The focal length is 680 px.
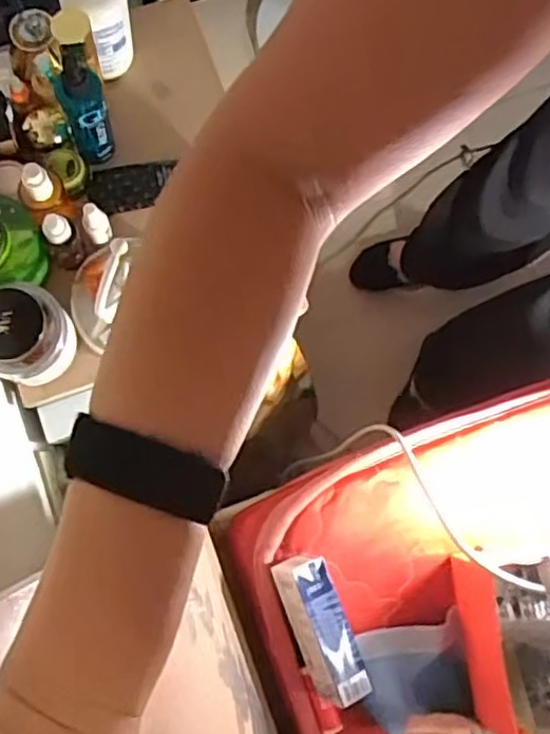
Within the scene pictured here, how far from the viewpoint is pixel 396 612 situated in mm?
747

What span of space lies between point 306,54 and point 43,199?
1.531ft

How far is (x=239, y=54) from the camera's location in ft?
4.41

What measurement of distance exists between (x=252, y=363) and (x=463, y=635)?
0.57 meters

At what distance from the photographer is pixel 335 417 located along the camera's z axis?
129.7 cm

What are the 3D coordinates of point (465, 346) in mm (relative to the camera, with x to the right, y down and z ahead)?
(309, -42, 1164)

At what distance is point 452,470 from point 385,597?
0.503ft

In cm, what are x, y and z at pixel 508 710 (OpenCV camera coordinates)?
(21.6, 31.9, 70.3)

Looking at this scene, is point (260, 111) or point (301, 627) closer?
point (260, 111)

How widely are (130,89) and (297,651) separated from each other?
2.176 feet

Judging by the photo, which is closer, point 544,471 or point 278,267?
point 278,267

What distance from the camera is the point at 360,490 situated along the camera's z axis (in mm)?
767

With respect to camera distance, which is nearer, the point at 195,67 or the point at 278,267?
the point at 278,267

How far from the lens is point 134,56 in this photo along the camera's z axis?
0.77m

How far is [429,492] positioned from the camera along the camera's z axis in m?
0.78

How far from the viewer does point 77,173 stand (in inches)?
28.81

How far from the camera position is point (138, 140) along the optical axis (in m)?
0.80

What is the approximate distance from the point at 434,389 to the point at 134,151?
65.5 cm

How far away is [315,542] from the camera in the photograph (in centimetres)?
74.9

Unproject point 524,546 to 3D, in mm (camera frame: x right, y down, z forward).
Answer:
(262, 186, 780)

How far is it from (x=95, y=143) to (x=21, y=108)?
92 millimetres

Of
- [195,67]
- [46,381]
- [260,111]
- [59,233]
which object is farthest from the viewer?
[195,67]

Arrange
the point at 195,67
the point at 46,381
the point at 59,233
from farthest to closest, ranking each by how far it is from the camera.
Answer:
the point at 195,67, the point at 46,381, the point at 59,233
